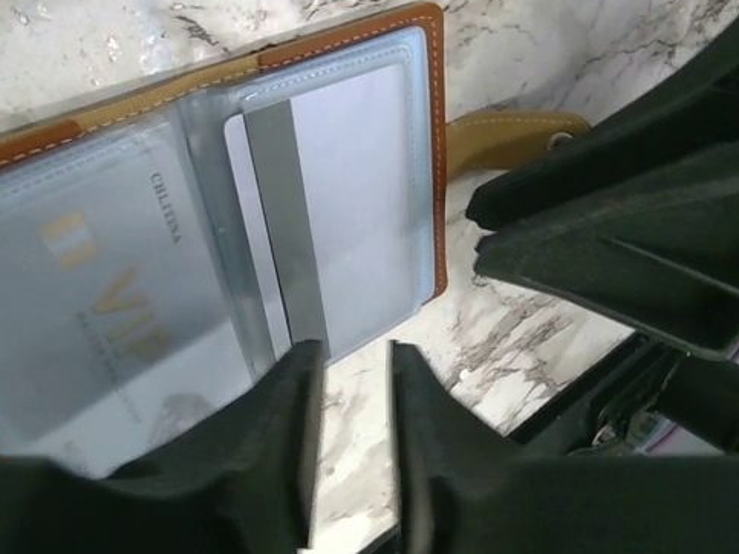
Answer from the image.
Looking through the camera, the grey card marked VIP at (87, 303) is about 5.2 inches away.
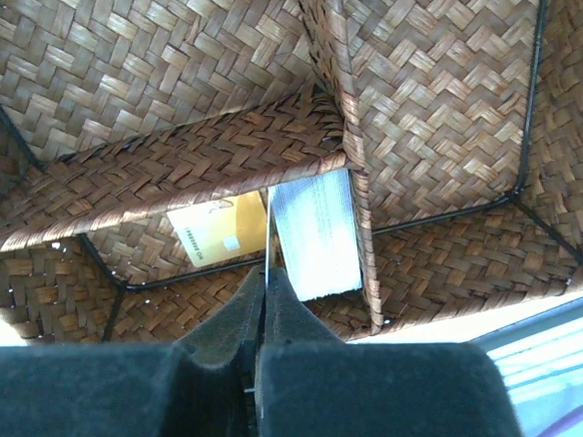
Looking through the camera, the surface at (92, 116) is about 8.4 inches away.
